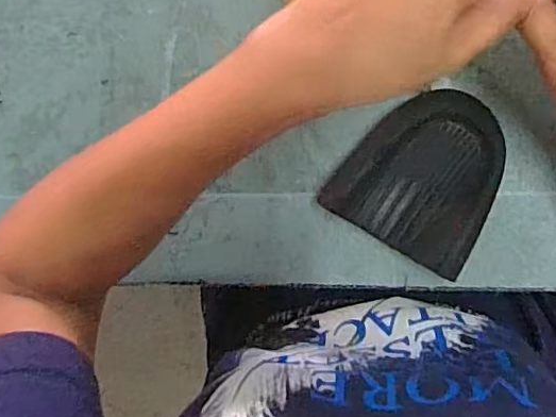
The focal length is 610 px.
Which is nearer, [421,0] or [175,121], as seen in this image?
[421,0]

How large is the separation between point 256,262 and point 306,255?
0.125 feet

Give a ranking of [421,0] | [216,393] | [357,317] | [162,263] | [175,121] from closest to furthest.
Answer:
[421,0] < [175,121] < [216,393] < [357,317] < [162,263]

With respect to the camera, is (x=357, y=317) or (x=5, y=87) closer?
(x=357, y=317)

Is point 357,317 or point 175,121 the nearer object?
point 175,121

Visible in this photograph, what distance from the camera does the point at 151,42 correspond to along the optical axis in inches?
17.19

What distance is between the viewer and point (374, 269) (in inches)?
16.47

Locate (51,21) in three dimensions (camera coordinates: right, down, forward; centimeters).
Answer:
(-16.5, -13.6, 45.5)

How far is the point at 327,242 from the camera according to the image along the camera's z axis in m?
0.423

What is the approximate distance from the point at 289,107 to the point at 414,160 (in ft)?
0.522

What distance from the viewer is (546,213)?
0.393m

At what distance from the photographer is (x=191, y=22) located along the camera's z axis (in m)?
0.429

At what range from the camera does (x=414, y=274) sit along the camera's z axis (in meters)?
0.414

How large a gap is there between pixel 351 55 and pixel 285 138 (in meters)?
0.186

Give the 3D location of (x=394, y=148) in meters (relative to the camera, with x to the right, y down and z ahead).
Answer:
(0.076, -0.039, 0.391)

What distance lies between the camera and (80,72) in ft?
1.482

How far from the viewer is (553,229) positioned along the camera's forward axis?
1.290ft

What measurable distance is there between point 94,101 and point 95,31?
5.0 centimetres

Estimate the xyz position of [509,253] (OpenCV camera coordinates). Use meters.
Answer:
(0.155, 0.030, 0.399)

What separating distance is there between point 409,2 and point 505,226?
0.703 ft

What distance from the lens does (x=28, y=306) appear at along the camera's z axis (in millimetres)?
308

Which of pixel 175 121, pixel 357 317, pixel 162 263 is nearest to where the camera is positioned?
pixel 175 121

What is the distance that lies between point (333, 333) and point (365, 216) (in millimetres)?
84
